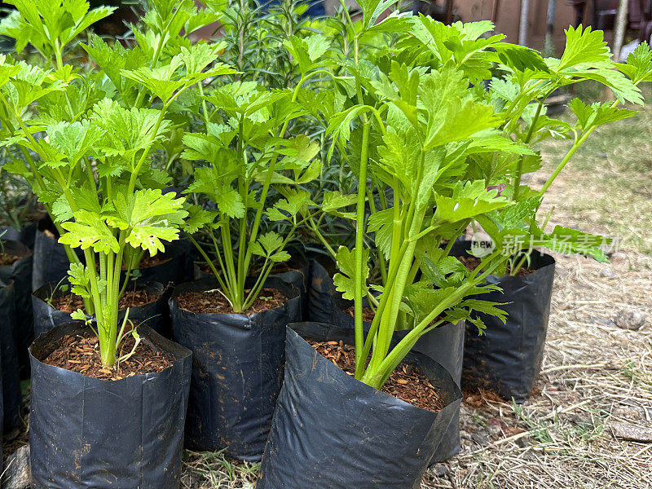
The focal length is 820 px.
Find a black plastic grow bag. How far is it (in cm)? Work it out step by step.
Position in the image: (233, 371)
Edge pixels: (228, 454), (270, 278)
Span in the image = √((270 − 228)² + (454 − 278)²) = 181 px
Real span ≈ 15.8 cm
Depth = focal length × real span ÷ span in the image = 820 × 15.8 ÷ 181 = 71.6 cm
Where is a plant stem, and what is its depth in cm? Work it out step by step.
Position in the image: (359, 247)
Edge pixels: (356, 372), (363, 122)
Span in the image = √((363 − 356)² + (372 − 122)²) = 250 px
Real span ≈ 18.2 cm
Depth = focal length × real span ÷ span in the image = 820 × 18.2 ÷ 250 = 59.7 cm
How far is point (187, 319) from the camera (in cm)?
70.9
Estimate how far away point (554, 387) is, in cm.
86.6
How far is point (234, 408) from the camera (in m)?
0.71
